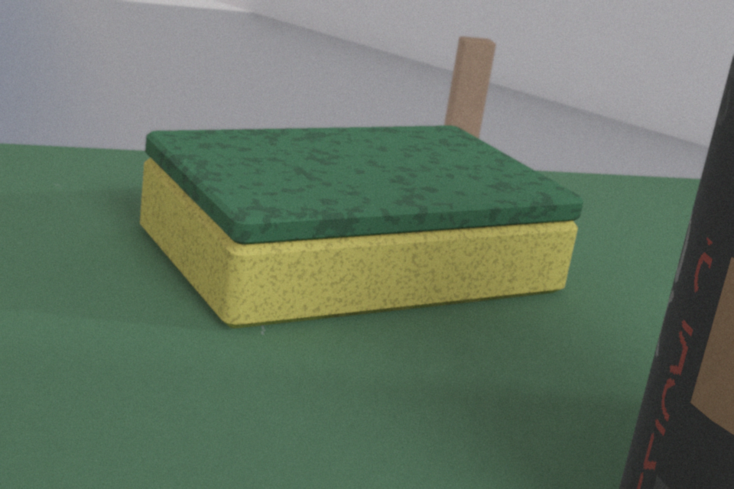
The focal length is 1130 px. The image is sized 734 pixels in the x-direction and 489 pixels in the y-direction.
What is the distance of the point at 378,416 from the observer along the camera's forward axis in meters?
0.216

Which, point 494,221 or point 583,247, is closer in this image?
point 494,221

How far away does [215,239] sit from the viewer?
24.0 centimetres

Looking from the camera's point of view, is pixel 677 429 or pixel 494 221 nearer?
pixel 677 429

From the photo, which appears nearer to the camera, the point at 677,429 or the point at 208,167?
the point at 677,429

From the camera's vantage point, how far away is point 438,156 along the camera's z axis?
0.290 metres

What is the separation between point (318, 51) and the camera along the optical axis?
4125 millimetres

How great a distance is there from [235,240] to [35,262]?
5.6 cm

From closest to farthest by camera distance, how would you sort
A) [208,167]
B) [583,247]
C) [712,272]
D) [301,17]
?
[712,272] < [208,167] < [583,247] < [301,17]

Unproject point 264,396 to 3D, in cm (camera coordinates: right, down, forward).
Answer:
(-2.0, 2.9, 21.7)

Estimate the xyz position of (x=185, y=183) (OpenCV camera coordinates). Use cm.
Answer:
(-4.1, -1.4, 25.3)

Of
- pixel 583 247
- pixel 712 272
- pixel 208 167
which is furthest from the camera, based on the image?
pixel 583 247

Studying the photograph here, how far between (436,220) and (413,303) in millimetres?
21

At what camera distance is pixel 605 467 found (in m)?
0.210

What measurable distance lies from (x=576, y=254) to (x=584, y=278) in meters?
0.017

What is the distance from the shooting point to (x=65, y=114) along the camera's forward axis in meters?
2.993

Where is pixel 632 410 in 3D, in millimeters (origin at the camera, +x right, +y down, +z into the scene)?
(55, 34, 232)

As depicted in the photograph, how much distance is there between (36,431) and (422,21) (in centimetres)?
406.7

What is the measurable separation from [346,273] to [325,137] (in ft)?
0.183

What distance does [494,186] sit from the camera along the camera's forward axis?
0.274 metres

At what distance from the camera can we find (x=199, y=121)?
3.105 m

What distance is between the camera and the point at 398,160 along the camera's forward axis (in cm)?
28.2
